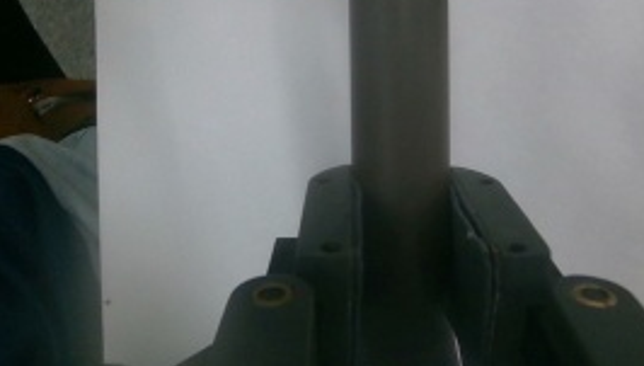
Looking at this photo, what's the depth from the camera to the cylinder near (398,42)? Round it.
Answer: around 0.08 metres
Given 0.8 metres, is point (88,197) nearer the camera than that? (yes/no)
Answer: yes
